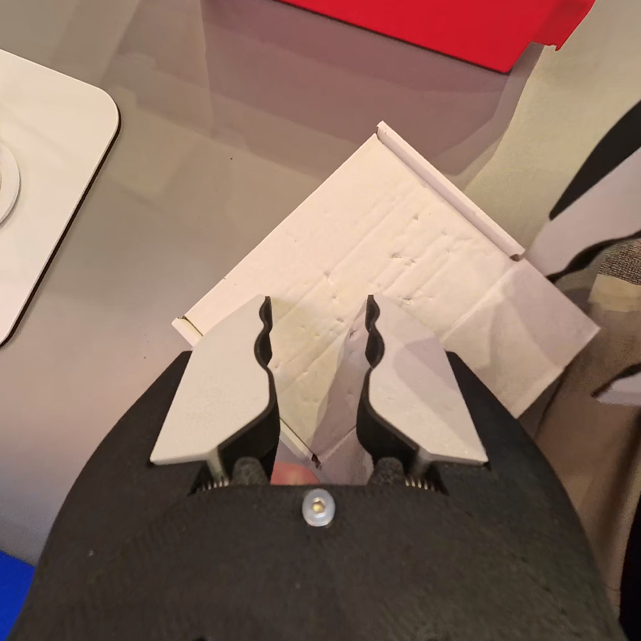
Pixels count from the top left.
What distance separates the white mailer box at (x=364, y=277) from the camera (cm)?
Approx. 14.5 cm

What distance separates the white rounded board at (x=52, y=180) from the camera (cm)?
Approx. 20.8 cm

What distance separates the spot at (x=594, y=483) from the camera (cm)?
Approx. 18.3 cm

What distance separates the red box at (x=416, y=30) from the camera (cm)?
Approx. 19.8 cm

